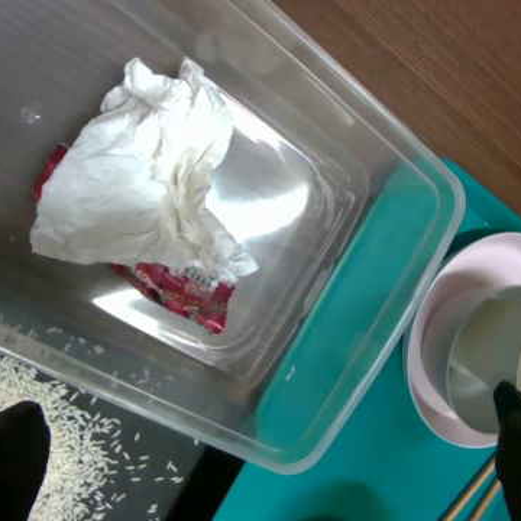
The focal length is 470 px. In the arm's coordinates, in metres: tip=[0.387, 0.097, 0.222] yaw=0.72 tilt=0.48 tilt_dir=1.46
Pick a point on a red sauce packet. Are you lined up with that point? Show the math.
Red sauce packet: pixel (191, 295)
Spot straight below the gripper: (156, 276)
Offset right in the image ≈ 0.020 m
Offset up in the image ≈ -0.014 m
Image right, in the arm's axes = (cos(yaw), sin(yaw)) = (cos(0.72), sin(0.72)) = (0.752, 0.659)
Image up, in the arm's axes = (-sin(yaw), cos(yaw)) = (-0.659, 0.752)
Move = offset right · image right + offset up · image up = 0.020 · (0.752, 0.659) + (-0.014) · (-0.659, 0.752) = (0.024, 0.003) m
Target = tip + move = (0.387, 0.097) + (0.024, 0.003) = (0.411, 0.100) m
Distance to move = √(0.024² + 0.003²) = 0.024 m
Lined up (within 0.02 m)? 0.024 ≥ 0.02, so no
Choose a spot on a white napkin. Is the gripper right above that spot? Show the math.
White napkin: pixel (123, 214)
Spot straight below the gripper: (156, 276)
Offset right in the image ≈ -0.017 m
Offset up in the image ≈ 0.035 m
Image right, in the arm's axes = (cos(yaw), sin(yaw)) = (cos(0.72), sin(0.72)) = (0.752, 0.659)
Image up, in the arm's axes = (-sin(yaw), cos(yaw)) = (-0.659, 0.752)
Move = offset right · image right + offset up · image up = -0.017 · (0.752, 0.659) + 0.035 · (-0.659, 0.752) = (-0.036, 0.015) m
Target = tip + move = (0.387, 0.097) + (-0.036, 0.015) = (0.351, 0.112) m
Distance to move = √((-0.036)² + 0.015²) = 0.039 m
Lined up (within 0.02 m)? 0.039 ≥ 0.02, so no
